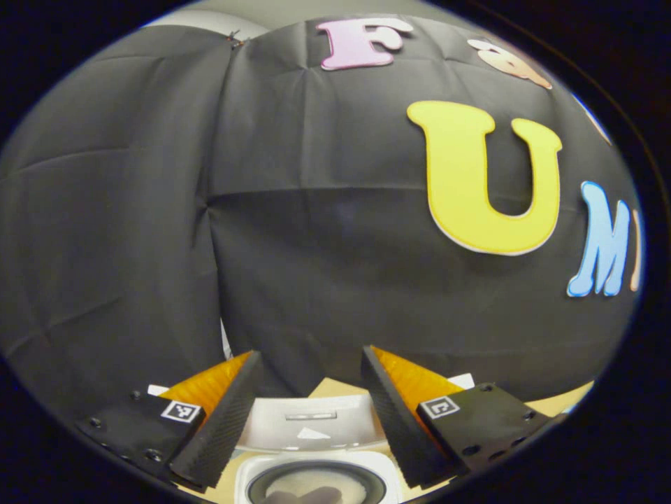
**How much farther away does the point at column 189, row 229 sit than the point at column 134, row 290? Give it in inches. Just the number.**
5.0

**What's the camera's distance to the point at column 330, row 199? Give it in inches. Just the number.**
17.1

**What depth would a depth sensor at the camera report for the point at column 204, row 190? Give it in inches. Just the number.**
19.7

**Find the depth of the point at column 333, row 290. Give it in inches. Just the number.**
18.8

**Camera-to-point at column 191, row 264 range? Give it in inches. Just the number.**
19.3

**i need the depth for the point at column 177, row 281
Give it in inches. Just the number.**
17.9

